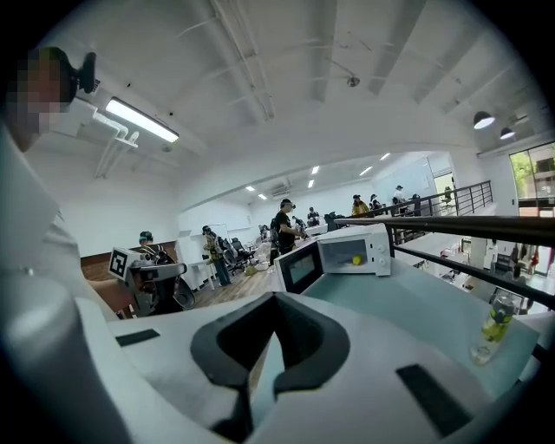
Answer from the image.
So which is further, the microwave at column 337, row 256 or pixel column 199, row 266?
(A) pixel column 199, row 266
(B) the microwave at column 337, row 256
A
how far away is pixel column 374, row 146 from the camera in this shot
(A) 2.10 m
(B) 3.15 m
A
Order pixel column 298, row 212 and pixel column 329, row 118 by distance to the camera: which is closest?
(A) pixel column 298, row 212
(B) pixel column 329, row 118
B
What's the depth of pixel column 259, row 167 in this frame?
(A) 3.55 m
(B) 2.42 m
B
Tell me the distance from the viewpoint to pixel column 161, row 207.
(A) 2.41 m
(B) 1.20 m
A
